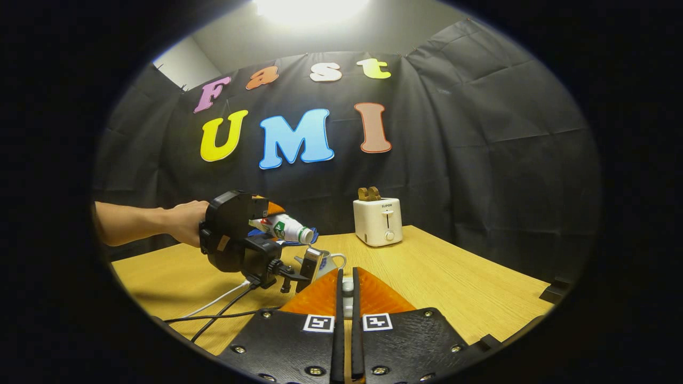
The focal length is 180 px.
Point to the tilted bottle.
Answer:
(285,226)

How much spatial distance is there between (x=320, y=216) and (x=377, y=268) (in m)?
0.445

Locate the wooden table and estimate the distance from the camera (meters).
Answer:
(453,288), 0.200 meters

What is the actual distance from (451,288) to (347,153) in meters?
0.691

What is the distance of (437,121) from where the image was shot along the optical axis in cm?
63.7

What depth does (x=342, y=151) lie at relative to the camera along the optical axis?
2.442 feet

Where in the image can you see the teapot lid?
[347, 290]

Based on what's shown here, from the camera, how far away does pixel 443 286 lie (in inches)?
8.58

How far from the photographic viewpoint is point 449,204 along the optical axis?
61.0cm

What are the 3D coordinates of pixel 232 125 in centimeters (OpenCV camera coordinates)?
(-59.5, -43.5, 70.0)

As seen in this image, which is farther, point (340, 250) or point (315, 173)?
point (315, 173)

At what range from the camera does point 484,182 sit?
46.9 centimetres

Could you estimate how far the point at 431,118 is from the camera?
0.659 metres

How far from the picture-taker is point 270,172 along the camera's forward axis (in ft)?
2.382

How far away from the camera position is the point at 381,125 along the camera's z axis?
2.482 ft

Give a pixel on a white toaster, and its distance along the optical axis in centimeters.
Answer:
(378, 221), 49.7 centimeters

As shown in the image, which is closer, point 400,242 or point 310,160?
point 400,242

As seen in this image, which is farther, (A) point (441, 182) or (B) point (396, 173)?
(B) point (396, 173)

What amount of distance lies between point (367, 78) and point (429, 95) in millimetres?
380

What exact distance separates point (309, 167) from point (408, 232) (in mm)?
521

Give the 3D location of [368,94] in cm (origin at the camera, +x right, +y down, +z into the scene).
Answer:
(14.2, -63.1, 76.5)
